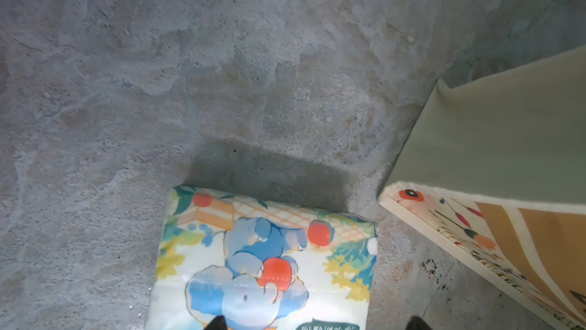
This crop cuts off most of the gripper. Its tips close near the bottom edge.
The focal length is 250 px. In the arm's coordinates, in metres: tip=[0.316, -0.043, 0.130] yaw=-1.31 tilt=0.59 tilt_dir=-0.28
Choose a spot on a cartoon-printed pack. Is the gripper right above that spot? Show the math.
Cartoon-printed pack: pixel (273, 265)
Spot straight below the gripper: (284, 272)
Offset right in the image ≈ -0.007 m
Offset up in the image ≈ 0.005 m
Image right, in the arm's axes = (cos(yaw), sin(yaw)) = (cos(-1.31), sin(-1.31)) = (0.258, -0.966)
Image up, in the arm's axes = (-sin(yaw), cos(yaw)) = (0.966, 0.258)
Move = offset right * image right + offset up * image up = -0.007 * (0.258, -0.966) + 0.005 * (0.966, 0.258) = (0.003, 0.008) m
Target = tip + move = (0.316, -0.043) + (0.003, 0.008) = (0.319, -0.035) m
Length of the move = sqrt(0.003^2 + 0.008^2) = 0.009 m
Lined up (within 0.02 m)? 0.009 < 0.02, so yes
